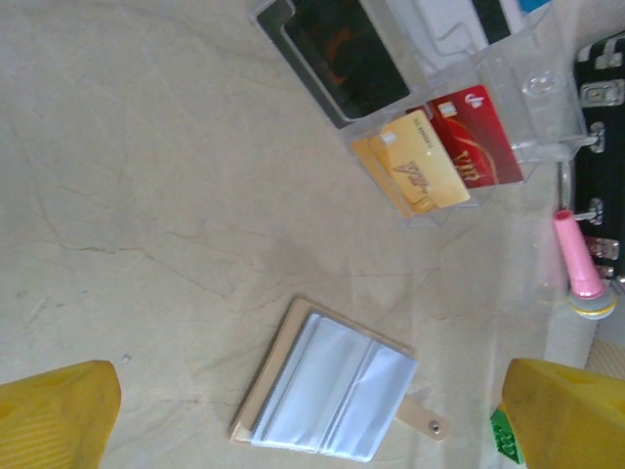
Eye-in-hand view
I need to move sideways to line up with the red credit card, and the move is 10.6 centimeters right.
On the wrist cam picture, the red credit card is away from where the fingers aim, vertically, by 2.7 centimeters up.
Seen from the camera, the red credit card lies at a depth of 25.3 centimeters.
